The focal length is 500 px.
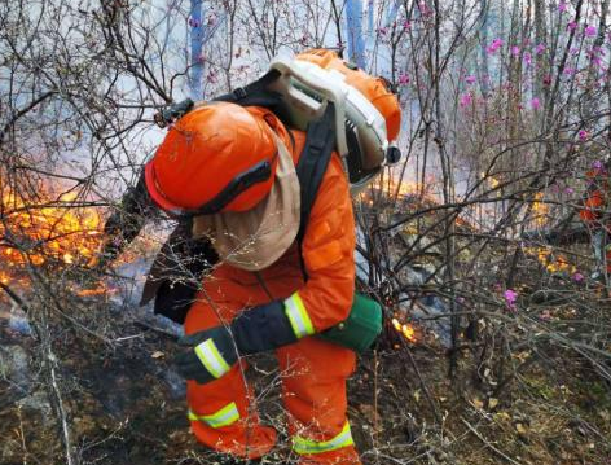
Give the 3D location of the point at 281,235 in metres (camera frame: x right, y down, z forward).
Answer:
(-0.09, 0.01, 1.84)

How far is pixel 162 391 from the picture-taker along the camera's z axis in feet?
9.32

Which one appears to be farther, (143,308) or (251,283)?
(143,308)

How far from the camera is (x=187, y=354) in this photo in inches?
77.0

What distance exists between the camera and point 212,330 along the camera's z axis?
6.51ft

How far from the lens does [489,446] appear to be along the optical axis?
294 cm

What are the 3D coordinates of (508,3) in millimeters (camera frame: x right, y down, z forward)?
(3030, -3442, 7478)

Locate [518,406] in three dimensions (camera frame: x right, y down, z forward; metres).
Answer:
(1.44, 1.17, 3.51)

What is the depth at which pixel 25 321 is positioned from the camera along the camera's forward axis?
9.98 feet

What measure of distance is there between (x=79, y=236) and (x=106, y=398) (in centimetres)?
90

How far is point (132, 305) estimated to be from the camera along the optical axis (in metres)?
3.37

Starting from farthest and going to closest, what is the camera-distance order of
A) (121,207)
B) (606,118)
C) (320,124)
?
1. (606,118)
2. (121,207)
3. (320,124)

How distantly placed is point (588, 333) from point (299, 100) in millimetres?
1730

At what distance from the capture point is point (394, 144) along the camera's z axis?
2347mm

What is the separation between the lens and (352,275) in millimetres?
1947

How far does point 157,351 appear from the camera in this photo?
10.3 ft

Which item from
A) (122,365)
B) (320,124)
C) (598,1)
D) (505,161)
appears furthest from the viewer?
(505,161)

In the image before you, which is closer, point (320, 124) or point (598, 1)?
point (320, 124)

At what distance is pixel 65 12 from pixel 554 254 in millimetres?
3685

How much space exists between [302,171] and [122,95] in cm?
151

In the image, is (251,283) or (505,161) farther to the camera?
(505,161)

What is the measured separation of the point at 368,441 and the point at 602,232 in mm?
1721

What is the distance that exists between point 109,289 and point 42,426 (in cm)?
91
